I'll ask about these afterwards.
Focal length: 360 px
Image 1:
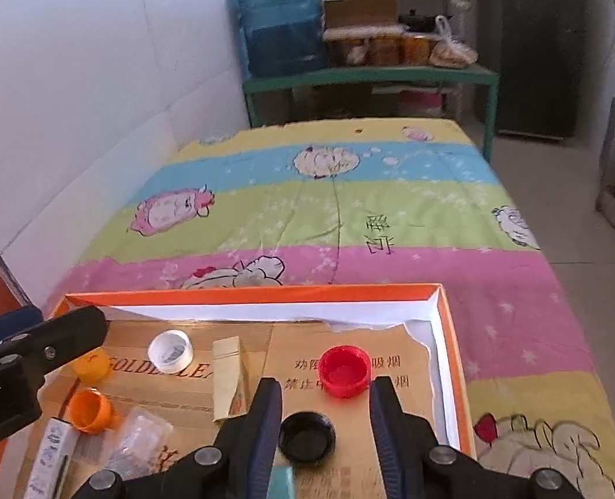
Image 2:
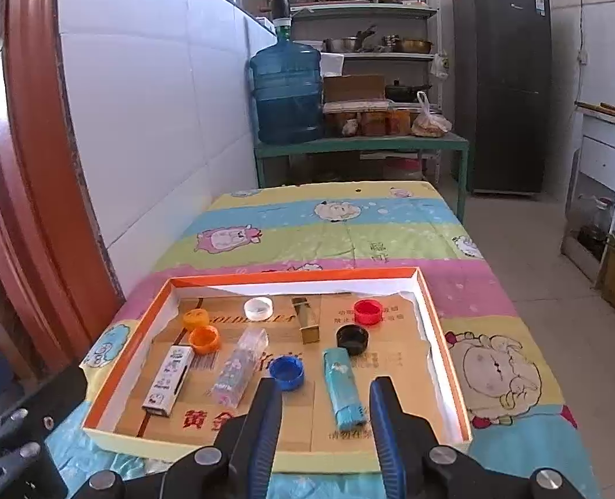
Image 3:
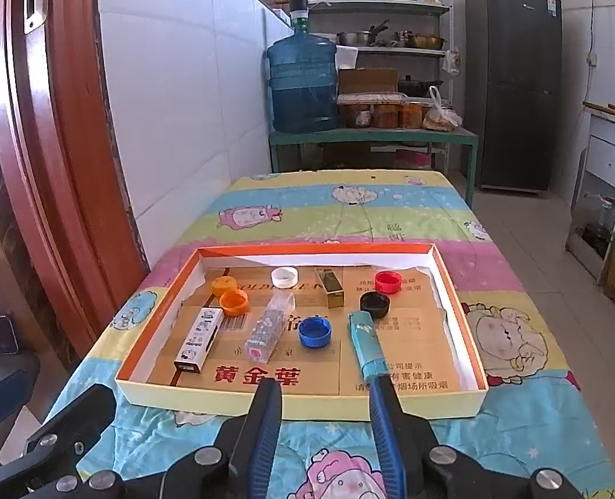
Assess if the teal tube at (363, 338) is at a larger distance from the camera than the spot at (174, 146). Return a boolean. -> false
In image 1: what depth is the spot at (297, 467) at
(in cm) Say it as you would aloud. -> fifteen centimetres
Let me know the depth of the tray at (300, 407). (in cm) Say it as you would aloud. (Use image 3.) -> twenty-four centimetres
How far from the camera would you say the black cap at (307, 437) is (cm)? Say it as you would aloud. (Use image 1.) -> sixteen centimetres
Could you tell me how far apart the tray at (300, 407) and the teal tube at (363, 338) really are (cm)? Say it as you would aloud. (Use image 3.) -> nine centimetres
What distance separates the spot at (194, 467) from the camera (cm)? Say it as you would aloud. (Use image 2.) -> seven centimetres
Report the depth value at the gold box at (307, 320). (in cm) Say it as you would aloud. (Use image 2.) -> thirty-four centimetres
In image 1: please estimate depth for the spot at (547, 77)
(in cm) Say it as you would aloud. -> one hundred fifty-eight centimetres
